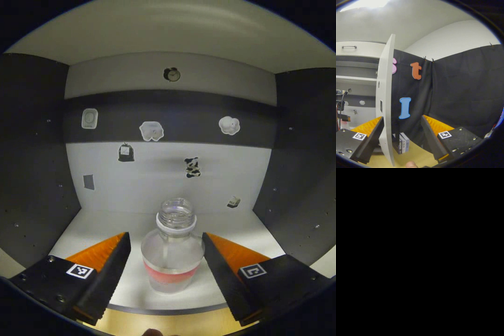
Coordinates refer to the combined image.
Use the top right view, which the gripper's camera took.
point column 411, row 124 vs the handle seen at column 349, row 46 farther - point column 411, row 124
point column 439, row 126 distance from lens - 10.3 centimetres
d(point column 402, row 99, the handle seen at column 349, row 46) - 79.9 centimetres
